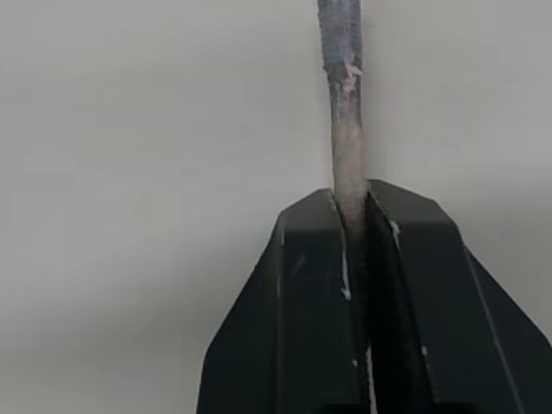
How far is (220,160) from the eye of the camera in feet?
0.338

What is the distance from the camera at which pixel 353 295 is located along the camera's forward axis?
6.9 cm

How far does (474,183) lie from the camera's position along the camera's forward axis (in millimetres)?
101

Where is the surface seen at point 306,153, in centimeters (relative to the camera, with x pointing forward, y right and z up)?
(10.3, 0.5, 0.8)

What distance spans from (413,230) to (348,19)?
0.040 meters

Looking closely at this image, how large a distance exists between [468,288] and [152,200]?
53 mm

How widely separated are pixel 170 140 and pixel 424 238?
47 mm

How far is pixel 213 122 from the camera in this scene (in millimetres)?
103

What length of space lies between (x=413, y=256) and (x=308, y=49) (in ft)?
0.146

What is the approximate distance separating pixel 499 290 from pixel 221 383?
0.031 meters

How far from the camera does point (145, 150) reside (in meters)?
0.103

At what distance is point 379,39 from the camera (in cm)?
10.1

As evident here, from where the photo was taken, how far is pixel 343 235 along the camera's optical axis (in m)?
0.075

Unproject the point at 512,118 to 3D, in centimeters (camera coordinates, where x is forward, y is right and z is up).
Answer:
(10.2, 3.8, 1.4)

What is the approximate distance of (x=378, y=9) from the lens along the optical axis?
3.99 inches

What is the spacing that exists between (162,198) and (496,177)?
5.3cm

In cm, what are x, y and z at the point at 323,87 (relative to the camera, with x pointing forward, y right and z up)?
(10.3, 0.8, 1.9)

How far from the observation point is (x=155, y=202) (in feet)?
0.337
